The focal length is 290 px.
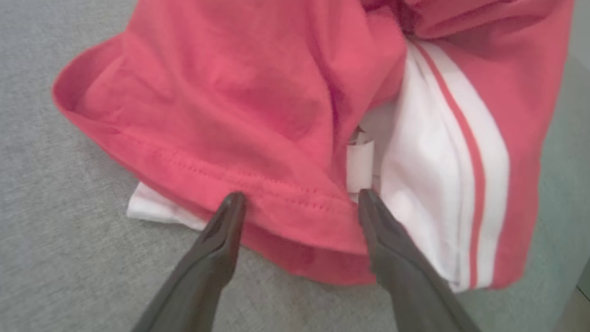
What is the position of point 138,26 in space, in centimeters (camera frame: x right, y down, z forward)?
(-6.4, -5.7, 11.8)

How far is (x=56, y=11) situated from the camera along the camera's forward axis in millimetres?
177

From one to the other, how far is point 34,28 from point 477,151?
9.49 inches

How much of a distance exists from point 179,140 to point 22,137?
0.079 m

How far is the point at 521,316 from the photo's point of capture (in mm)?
174

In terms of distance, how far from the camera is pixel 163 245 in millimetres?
122

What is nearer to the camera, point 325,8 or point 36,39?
point 325,8

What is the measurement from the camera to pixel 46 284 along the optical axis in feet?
0.342

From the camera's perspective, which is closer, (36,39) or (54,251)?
(54,251)

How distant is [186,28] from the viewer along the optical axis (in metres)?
0.109

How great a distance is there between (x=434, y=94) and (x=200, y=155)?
3.99 inches

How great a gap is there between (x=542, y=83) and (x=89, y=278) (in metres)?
0.192

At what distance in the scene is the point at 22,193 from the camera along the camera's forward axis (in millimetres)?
117

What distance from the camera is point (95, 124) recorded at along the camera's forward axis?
121 mm

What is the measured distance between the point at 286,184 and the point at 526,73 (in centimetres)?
10.8

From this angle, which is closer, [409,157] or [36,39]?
[409,157]

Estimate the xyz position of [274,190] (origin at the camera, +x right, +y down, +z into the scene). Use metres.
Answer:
(-0.007, 0.008, 0.100)

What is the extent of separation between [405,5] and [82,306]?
179 mm

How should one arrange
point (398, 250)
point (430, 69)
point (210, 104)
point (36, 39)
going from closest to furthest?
point (398, 250) → point (210, 104) → point (430, 69) → point (36, 39)

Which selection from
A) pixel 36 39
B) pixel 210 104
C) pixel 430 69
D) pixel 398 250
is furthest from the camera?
pixel 36 39

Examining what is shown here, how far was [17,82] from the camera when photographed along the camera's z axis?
142mm

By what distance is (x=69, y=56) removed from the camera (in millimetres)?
159

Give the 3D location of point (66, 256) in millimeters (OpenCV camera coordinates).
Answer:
(-89, 35, 110)
